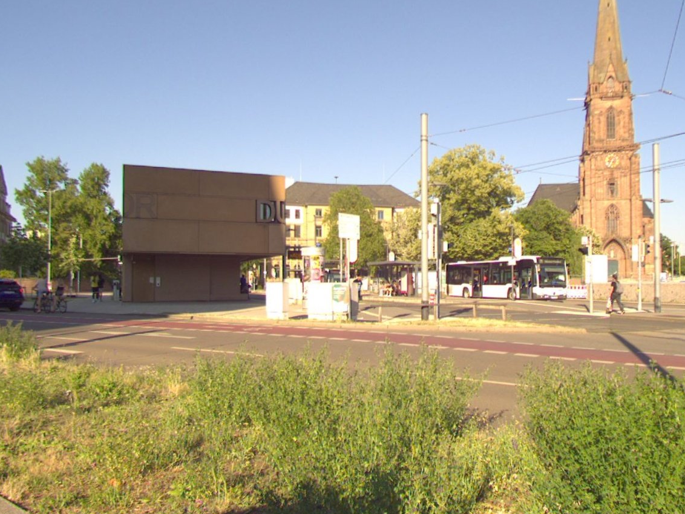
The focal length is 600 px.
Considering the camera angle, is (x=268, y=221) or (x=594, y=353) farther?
(x=268, y=221)

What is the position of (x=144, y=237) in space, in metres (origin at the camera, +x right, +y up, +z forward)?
(-10.94, 1.03, 34.27)

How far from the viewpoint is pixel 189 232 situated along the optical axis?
3507 centimetres

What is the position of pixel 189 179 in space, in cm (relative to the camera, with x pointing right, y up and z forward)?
(-869, 431, 3523)

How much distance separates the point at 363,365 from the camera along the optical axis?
35.2 ft

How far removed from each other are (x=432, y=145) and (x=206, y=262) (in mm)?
21487

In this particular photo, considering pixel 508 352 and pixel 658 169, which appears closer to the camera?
pixel 508 352

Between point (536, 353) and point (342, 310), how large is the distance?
7832mm

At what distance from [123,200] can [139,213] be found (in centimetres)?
106

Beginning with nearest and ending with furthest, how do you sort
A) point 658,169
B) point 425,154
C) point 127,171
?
point 425,154 < point 658,169 < point 127,171

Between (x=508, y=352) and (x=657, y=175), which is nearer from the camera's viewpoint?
(x=508, y=352)

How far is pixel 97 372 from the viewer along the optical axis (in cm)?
931

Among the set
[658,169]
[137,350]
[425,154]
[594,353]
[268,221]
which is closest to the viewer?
[594,353]

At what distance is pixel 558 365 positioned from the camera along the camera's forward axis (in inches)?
405

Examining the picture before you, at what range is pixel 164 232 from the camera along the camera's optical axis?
34.7 meters

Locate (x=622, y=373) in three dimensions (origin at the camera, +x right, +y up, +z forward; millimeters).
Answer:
(4479, -1810, 9380)

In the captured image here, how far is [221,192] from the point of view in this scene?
35.7 metres

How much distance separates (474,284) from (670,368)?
34828 mm

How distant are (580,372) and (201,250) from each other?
2839cm

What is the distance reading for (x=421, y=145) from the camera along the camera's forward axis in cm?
2124

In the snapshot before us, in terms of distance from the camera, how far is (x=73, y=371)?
32.0 feet

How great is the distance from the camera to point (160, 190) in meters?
34.7

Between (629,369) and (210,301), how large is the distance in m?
31.8
